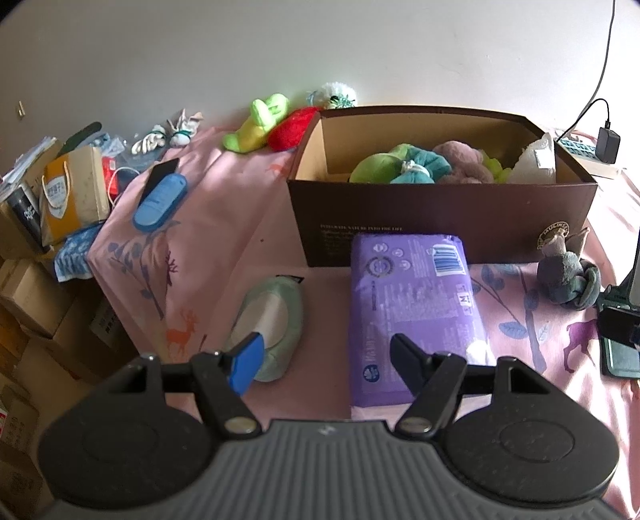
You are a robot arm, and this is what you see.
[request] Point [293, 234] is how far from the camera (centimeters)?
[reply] roughly 36.5 centimeters
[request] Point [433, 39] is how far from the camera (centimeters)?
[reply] roughly 47.8 centimeters
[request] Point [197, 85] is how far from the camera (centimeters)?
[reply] roughly 62.2 centimeters
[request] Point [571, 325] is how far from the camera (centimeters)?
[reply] roughly 22.2 centimeters
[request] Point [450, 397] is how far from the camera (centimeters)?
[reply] roughly 7.1 centimeters
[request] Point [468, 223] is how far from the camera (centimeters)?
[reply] roughly 24.3 centimeters
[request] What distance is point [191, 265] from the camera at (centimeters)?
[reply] roughly 37.7 centimeters
